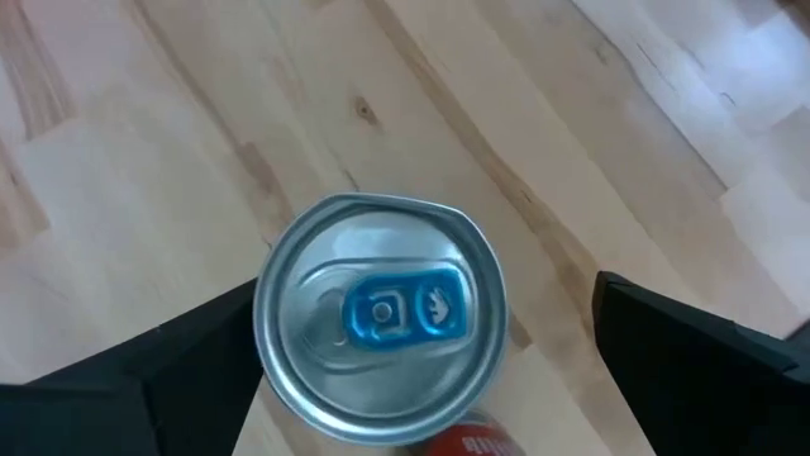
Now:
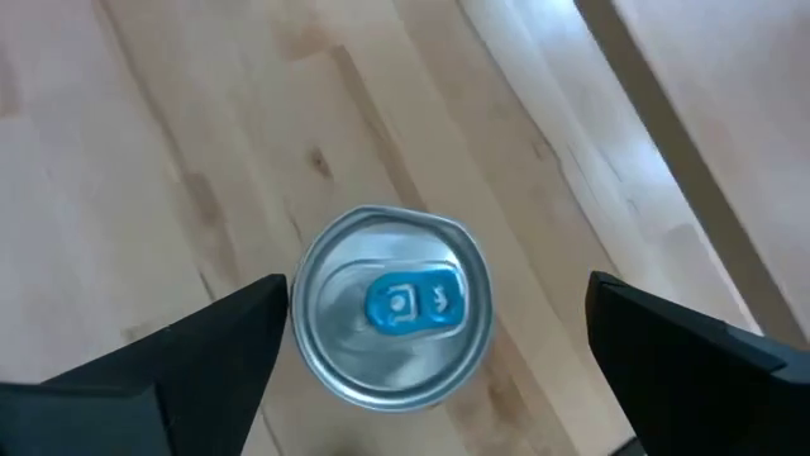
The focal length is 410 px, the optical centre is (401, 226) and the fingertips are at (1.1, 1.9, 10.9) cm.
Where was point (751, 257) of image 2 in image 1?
out of view
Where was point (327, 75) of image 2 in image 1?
[357, 17]
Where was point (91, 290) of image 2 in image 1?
[168, 271]
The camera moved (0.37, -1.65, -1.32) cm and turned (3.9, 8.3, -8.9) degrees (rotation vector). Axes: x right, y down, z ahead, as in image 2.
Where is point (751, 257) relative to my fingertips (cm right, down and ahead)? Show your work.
Same point in image 1: out of view, so can't triangulate
Depth by eye ≈ 11.7 cm
Right of the camera = (x − centre x) × depth / focal length = (751 − 401) × 11.7 / 410 = 10.0 cm
Down from the camera = (y − centre y) × depth / focal length = (257 − 226) × 11.7 / 410 = 0.9 cm
Offset = (right, down, depth) − fingertips = (10.0, 0.9, 11.7) − (1.1, 1.9, 10.9) = (8.9, -1.0, 0.8) cm
Between the fingers? no
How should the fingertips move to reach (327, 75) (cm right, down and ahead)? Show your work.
Same point in image 1: (357, 17)
Lens distortion: small
Without the rotation = (357, 17) rotated by (-3.9, -8.3, 8.9) degrees = (329, 38)
Disparity in y = 38 − 75 = -37 px
Pixels from centre = 38 − 226 = -188 px
Depth = (focal length × move down − pixels from centre × move ahead) / disparity = (410 × (-1.65) − (-188) × (-1.32)) / (-37) = (-676.5 − 248.16) / (-37) = -924.66 / (-37) = 25.0 cm
Right of the camera = (x − centre x) × depth / focal length = (327 − 401) × 25.0 / 410 = -4.5 cm
Down from the camera = (y − centre y) × depth / focal length = (75 − 226) × 25.0 / 410 = -9.2 cm
Offset = (right, down, depth) − fingertips = (-4.5, -9.2, 25.0) − (1.1, 1.9, 10.9) = (-5.6, -11.1, 14.1) cm
Between the fingers? no
